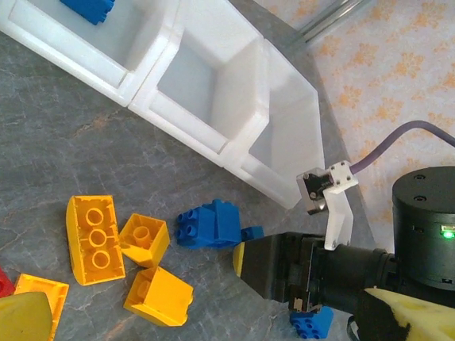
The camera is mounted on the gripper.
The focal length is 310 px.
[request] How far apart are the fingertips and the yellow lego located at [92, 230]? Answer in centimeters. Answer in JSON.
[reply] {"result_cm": 15.5}
